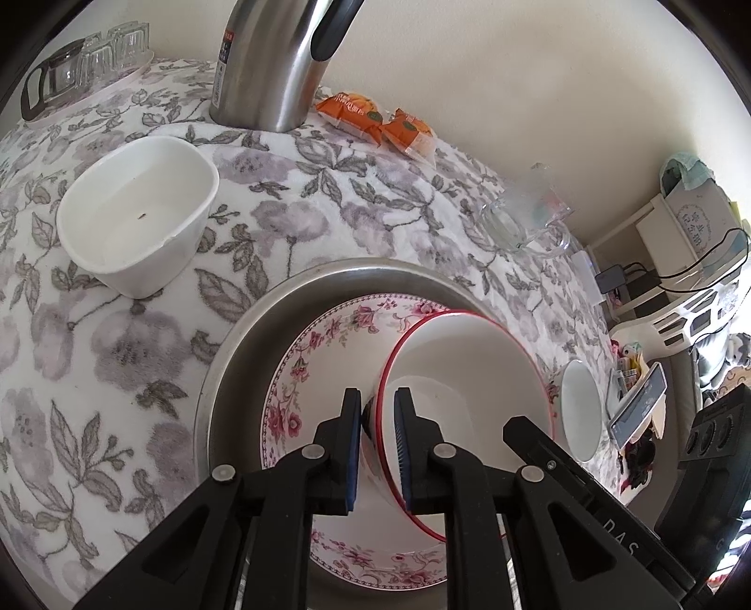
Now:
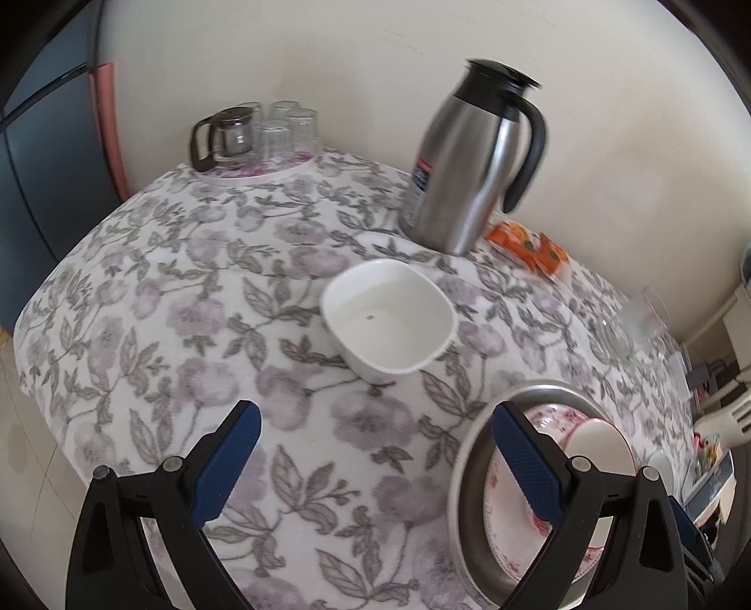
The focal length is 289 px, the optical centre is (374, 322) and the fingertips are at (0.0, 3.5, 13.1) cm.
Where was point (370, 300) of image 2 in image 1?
[137, 194]
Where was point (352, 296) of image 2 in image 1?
[112, 194]
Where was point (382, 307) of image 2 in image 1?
[151, 199]
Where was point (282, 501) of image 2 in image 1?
[68, 473]
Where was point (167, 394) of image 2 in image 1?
out of view
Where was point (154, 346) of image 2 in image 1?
out of view
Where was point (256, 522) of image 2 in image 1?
[58, 503]
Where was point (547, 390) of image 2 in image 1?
[380, 272]
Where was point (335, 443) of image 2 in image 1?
[98, 386]
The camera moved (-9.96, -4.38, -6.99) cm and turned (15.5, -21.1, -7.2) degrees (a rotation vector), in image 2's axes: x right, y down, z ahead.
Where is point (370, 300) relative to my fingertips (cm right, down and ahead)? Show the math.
Same point in image 1: (137, 194)
Lens distortion: too large to triangulate
Depth by eye ≈ 30.6 cm
Right of the camera = (x - centre x) * depth / focal length = (370 - 374) * 30.6 / 289 = -0.4 cm
Down from the camera = (y - centre y) * depth / focal length = (300 - 322) * 30.6 / 289 = -2.3 cm
Offset = (right, down, depth) - fingertips = (-0.4, -2.3, 30.6) - (0.0, 3.5, 13.1) = (-0.4, -5.8, 17.5) cm
Between the fingers? no
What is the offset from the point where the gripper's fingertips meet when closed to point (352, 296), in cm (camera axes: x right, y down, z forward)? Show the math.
Same point in image 1: (112, 194)
Lens distortion: too large to triangulate
Depth by eye ≈ 28.4 cm
Right of the camera = (x - centre x) * depth / focal length = (352 - 374) * 28.4 / 289 = -2.2 cm
Down from the camera = (y - centre y) * depth / focal length = (296 - 322) * 28.4 / 289 = -2.6 cm
Offset = (right, down, depth) - fingertips = (-2.2, -2.6, 28.4) - (0.0, 3.5, 13.1) = (-2.2, -6.1, 15.3) cm
Between the fingers? no
